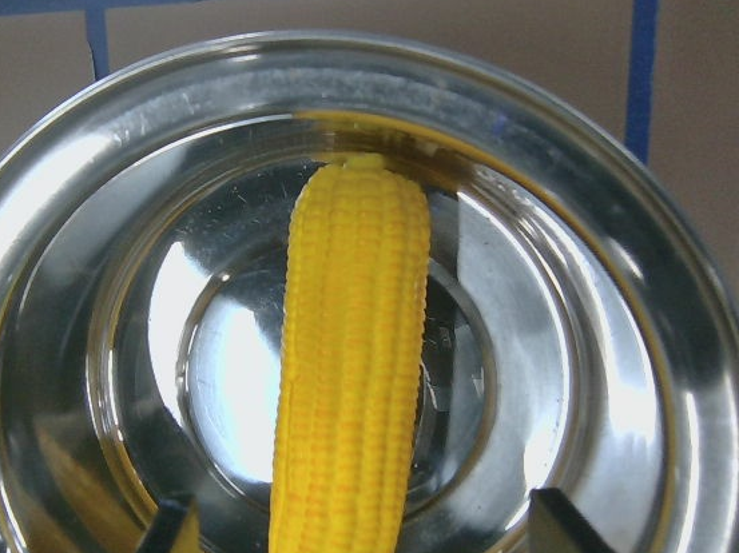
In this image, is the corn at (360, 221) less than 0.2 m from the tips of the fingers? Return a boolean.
True
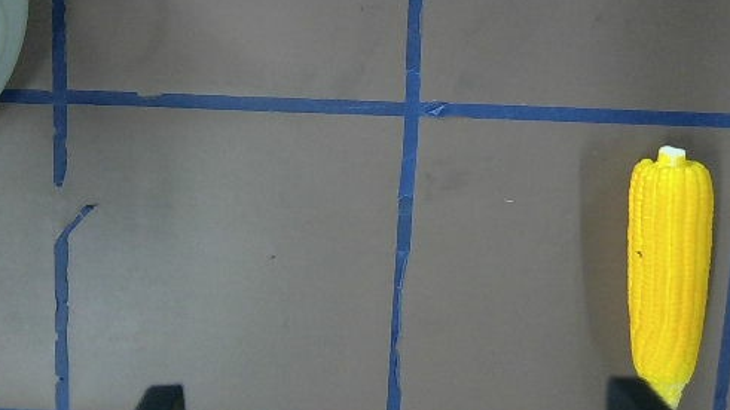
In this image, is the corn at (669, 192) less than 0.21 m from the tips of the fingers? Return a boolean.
False
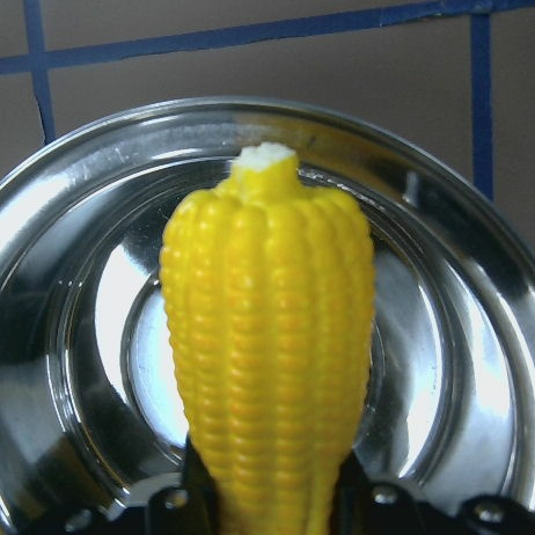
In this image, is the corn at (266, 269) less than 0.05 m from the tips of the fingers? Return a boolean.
False
